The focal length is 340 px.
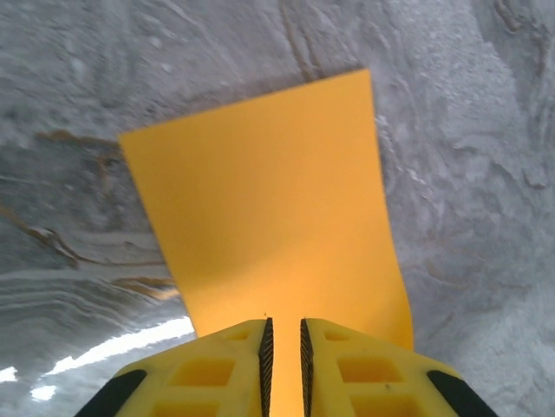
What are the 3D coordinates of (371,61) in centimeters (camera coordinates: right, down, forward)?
(3.6, -5.9, 13.5)

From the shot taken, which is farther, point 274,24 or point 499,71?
point 499,71

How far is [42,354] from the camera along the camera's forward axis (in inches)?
3.61

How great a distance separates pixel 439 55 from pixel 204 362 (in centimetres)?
16.1

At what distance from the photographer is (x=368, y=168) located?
0.144 metres

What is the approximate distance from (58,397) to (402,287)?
0.147m

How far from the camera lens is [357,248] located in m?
0.149

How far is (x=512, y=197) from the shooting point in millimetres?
218

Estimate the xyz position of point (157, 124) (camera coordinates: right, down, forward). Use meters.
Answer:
(-0.036, -0.024, 0.097)

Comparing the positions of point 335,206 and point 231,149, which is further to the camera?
point 335,206

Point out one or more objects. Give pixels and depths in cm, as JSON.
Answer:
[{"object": "paper", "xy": [261, 217], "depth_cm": 12.0}]

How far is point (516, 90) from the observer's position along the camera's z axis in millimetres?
198

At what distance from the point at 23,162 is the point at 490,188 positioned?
0.222 m

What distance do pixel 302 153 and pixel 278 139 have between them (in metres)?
0.011

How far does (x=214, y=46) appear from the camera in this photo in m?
0.102

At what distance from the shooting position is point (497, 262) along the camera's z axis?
0.728ft

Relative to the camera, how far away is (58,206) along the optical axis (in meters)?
0.088

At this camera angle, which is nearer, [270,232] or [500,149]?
[270,232]
